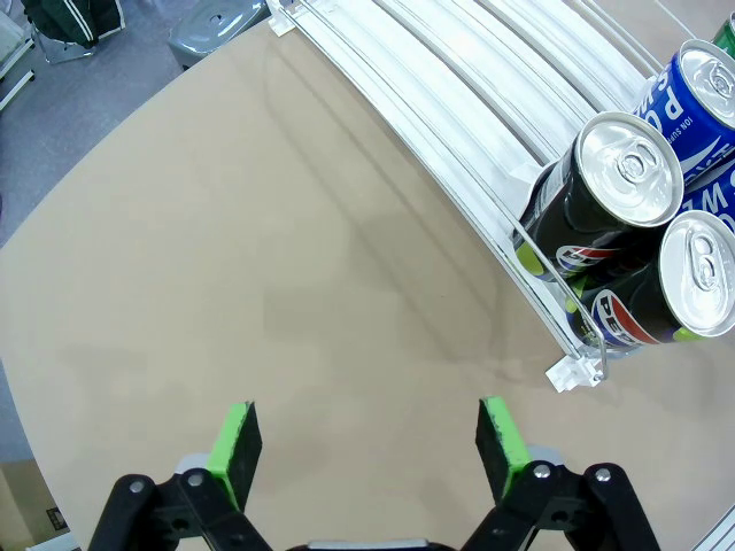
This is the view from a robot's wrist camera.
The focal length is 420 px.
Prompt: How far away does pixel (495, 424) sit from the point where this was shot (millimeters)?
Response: Roughly 115 mm from the viewpoint.

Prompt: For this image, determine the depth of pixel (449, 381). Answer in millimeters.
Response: Depth: 250 mm.

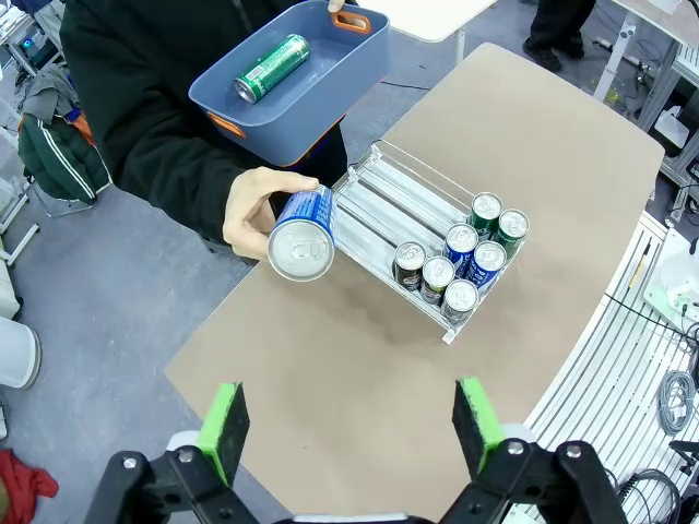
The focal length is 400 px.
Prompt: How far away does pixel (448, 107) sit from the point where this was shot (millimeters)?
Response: Roughly 877 mm from the viewpoint.

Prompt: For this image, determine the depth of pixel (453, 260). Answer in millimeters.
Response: Depth: 636 mm.

